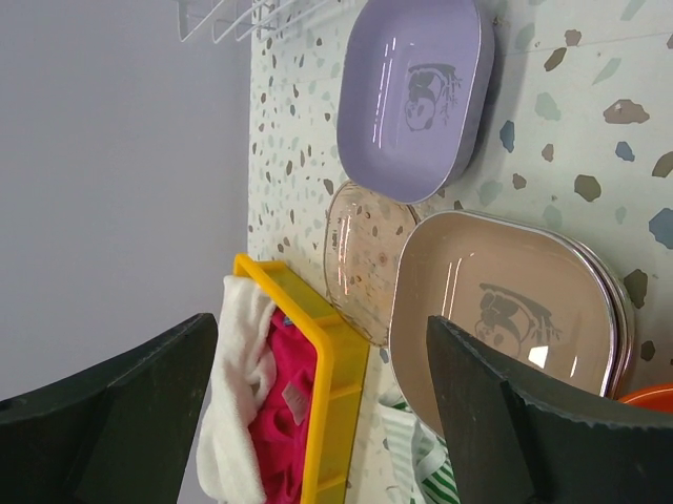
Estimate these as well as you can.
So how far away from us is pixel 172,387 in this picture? Its depth is about 10.8 centimeters.
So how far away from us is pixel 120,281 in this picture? Its depth is about 61.8 centimeters.
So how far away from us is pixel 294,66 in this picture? Its depth is about 49.4 centimeters.
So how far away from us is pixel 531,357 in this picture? Its depth is about 24.0 centimeters.
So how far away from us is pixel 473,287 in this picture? Its depth is about 27.1 centimeters.
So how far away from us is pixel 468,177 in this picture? Its depth is about 28.7 centimeters.
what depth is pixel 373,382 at Somewhere near 40.7 centimeters.
